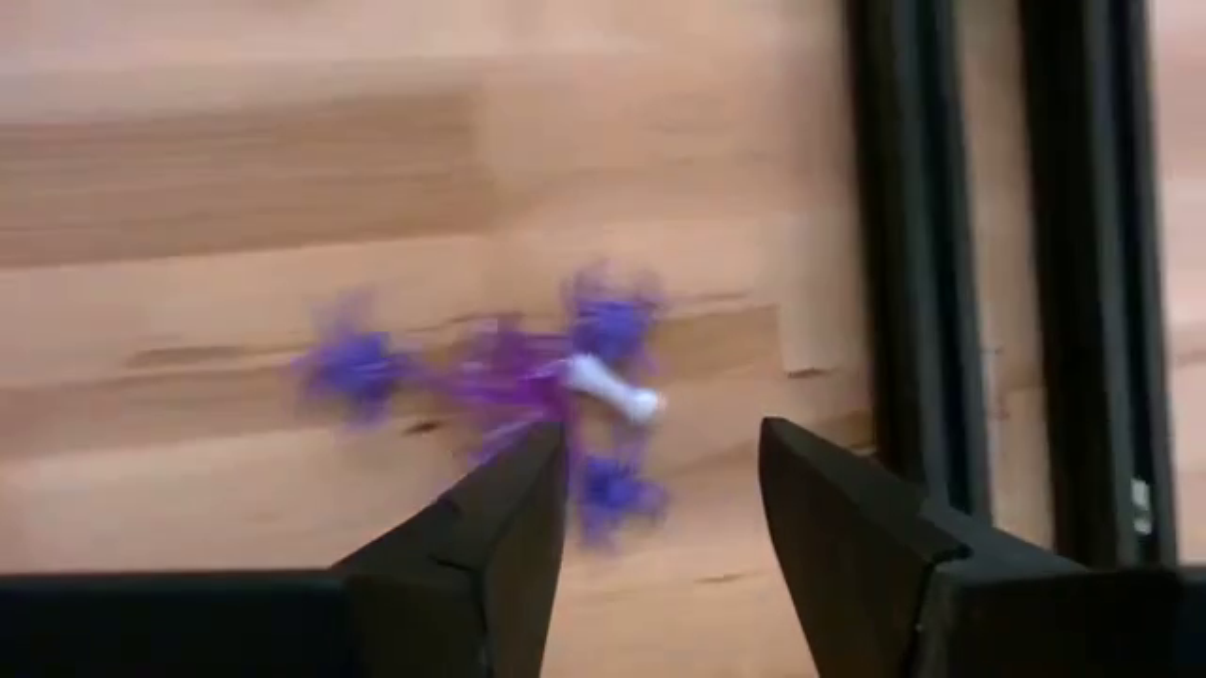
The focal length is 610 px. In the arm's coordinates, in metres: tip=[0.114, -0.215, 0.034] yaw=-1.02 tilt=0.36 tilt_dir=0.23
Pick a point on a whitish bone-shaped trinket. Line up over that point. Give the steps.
Whitish bone-shaped trinket: pixel (615, 390)
Where the gripper would land: (633, 405)
Gap right in the picture ≈ -0.005 m
Gap up in the picture ≈ 0.004 m
Picture right, in the arm's axes = (cos(yaw), sin(yaw)) = (cos(-1.02), sin(-1.02)) = (0.523, -0.852)
Picture up, in the arm's axes = (-sin(yaw), cos(yaw)) = (0.852, 0.523)
Move = gap right × picture right + gap up × picture up = -0.005 × (0.523, -0.852) + 0.004 × (0.852, 0.523) = (0.001, 0.006) m
New position = tip + move = (0.114, -0.215) + (0.001, 0.006) = (0.115, -0.209) m
Distance to move = √(0.001² + 0.006²) = 0.006 m
Already lined up (within 0.02 m)? 0.006 < 0.02, so yes
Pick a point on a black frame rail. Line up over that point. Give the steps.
Black frame rail: pixel (912, 225)
Where the gripper would land: (633, 405)
Gap right in the picture ≈ 0.071 m
Gap up in the picture ≈ 0.047 m
Picture right, in the arm's axes = (cos(yaw), sin(yaw)) = (cos(-1.02), sin(-1.02)) = (0.523, -0.852)
Picture up, in the arm's axes = (-sin(yaw), cos(yaw)) = (0.852, 0.523)
Move = gap right × picture right + gap up × picture up = 0.071 × (0.523, -0.852) + 0.047 × (0.852, 0.523) = (0.077, -0.036) m
New position = tip + move = (0.114, -0.215) + (0.077, -0.036) = (0.191, -0.251) m
Distance to move = √(0.077² + (-0.036)²) = 0.085 m
Already lined up (within 0.02 m)? 0.085 ≥ 0.02, so no
